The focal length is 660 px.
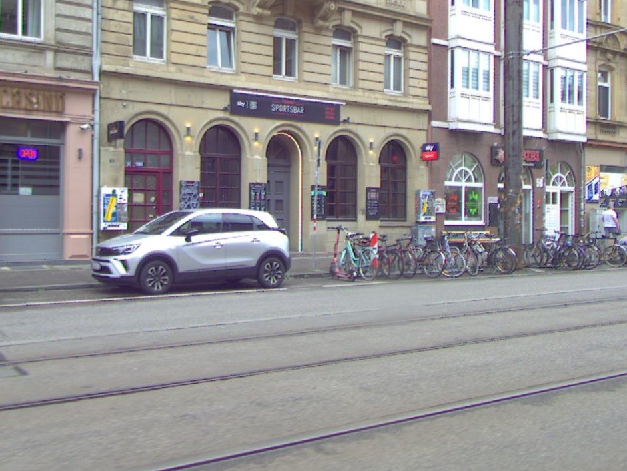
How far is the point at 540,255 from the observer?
20.4 meters

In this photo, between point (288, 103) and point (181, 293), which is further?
point (288, 103)

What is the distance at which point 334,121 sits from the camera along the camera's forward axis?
20.6m

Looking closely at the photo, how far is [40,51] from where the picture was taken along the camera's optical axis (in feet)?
48.6

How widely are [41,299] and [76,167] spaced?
279 inches

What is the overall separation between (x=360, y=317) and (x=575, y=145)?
904 inches

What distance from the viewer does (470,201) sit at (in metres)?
24.7

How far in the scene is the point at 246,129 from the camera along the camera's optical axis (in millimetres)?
18579

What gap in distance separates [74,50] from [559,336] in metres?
12.9

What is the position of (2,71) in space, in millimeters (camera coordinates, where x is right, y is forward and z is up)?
(-7204, 14290, 3643)

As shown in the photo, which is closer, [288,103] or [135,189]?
[135,189]

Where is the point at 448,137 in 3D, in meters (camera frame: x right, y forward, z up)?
(4.63, 23.63, 3.31)

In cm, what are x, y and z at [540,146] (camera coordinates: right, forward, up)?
(738, 2290, 286)

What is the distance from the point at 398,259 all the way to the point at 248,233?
435 cm

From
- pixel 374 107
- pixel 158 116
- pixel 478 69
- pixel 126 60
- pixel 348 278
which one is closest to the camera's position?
pixel 348 278

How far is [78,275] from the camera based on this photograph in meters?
12.4

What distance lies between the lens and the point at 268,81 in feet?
62.0

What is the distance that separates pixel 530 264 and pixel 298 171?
7.00 metres

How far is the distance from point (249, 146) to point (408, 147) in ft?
20.8

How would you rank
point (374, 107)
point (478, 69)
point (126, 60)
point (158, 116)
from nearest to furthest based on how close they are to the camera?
point (126, 60) → point (158, 116) → point (374, 107) → point (478, 69)

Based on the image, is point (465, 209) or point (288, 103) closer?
point (288, 103)

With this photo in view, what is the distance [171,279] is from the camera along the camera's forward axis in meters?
12.3

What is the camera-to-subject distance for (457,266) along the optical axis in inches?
637
